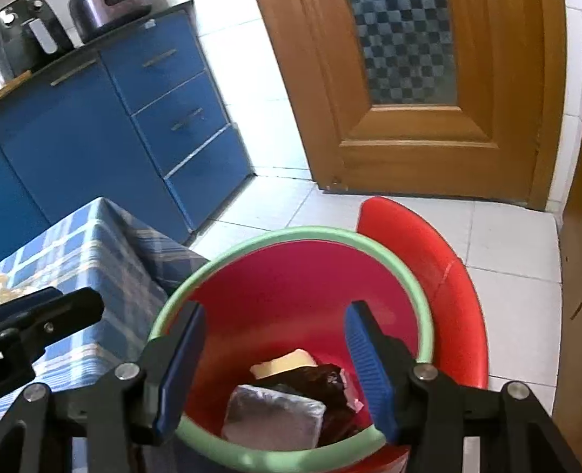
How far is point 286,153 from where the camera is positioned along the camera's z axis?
1.254 metres

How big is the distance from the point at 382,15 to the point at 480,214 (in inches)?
25.46

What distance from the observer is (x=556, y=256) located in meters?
0.721

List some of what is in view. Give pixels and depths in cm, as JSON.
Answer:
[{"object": "dark wrapper", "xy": [327, 379], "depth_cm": 36.2}, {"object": "grey-silver packet", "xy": [273, 422], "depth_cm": 28.9}, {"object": "red chair", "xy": [452, 265], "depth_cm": 27.0}, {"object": "wooden door", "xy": [408, 27], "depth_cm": 67.7}, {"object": "bin", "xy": [397, 276], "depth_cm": 29.4}]

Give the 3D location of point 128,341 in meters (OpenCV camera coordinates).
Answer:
(-0.149, 0.099, 0.271)

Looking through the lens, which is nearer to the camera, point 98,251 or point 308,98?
point 98,251

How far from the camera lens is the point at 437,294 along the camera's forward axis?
0.279 metres

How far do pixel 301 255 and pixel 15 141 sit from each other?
29.73 inches

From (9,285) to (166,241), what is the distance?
0.259 m

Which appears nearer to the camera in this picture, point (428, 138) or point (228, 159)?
point (428, 138)

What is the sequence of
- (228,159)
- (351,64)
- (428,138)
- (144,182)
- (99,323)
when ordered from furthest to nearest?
(228,159) → (144,182) → (428,138) → (351,64) → (99,323)

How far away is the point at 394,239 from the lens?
0.342 meters

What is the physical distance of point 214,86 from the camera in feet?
3.684

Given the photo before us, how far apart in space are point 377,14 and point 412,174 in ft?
1.614

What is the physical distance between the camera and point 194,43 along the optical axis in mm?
993

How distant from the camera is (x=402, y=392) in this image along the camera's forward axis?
7.4cm

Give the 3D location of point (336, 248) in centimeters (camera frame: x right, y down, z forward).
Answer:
(4.8, 1.3, 34.5)

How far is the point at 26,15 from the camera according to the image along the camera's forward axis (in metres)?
0.584
